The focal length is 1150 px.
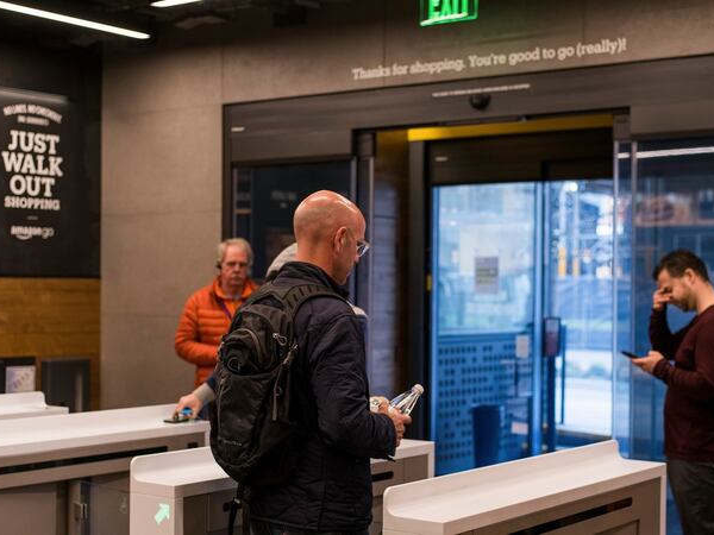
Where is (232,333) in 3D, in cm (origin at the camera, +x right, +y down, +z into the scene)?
(-31, 17, 290)

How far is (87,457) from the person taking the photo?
402 centimetres

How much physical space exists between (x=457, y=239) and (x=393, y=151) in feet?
2.68

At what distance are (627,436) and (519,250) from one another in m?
2.46

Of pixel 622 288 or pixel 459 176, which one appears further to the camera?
pixel 459 176

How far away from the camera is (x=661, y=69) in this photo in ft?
19.7

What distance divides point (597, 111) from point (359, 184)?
1.70 meters

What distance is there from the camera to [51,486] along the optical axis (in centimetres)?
400

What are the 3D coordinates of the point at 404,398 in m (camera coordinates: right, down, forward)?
(0.13, 0.36, 3.13)

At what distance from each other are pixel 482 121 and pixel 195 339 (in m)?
2.13

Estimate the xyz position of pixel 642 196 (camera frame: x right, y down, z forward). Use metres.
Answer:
(1.51, -0.37, 6.08)

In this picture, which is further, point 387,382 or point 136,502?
point 387,382

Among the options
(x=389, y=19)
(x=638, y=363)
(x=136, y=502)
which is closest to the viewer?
(x=136, y=502)

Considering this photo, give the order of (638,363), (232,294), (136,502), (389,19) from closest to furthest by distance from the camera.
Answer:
(136,502), (638,363), (232,294), (389,19)

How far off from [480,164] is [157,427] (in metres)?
4.14

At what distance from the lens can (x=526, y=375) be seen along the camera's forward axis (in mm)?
8319

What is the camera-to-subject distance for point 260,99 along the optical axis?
765 centimetres

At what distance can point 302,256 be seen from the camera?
3.00m

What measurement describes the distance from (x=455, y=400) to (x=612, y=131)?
85.2 inches

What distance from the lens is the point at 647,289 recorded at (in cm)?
606

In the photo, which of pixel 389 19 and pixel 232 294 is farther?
pixel 389 19

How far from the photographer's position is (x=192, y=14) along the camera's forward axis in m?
7.67

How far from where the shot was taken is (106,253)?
8537mm
